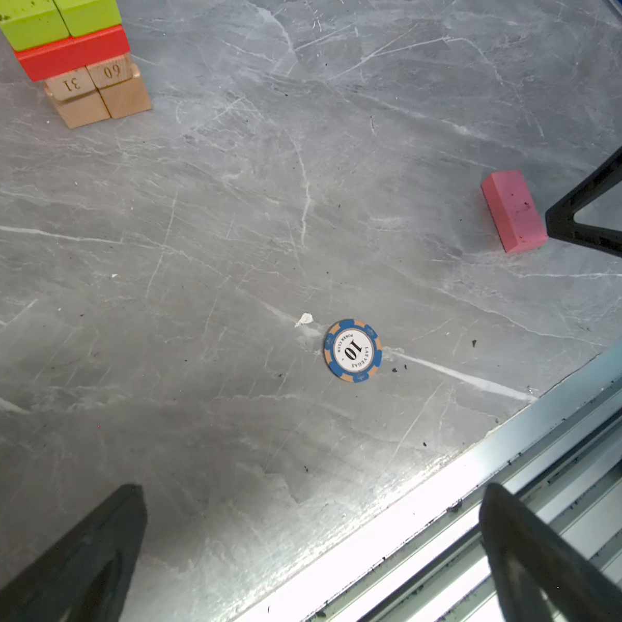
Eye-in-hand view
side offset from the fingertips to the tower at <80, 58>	0.137 m to the left
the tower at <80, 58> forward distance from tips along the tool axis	0.191 m
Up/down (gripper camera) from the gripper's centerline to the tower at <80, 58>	Up
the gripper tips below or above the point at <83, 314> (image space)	Below
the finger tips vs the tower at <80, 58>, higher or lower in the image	Lower
